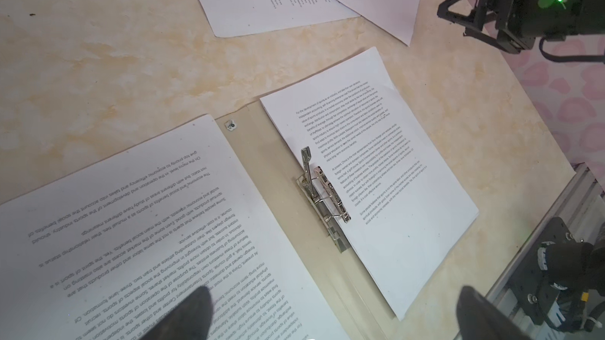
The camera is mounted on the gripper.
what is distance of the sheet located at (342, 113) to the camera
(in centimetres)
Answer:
36.9
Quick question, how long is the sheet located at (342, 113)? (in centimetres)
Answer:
30.6
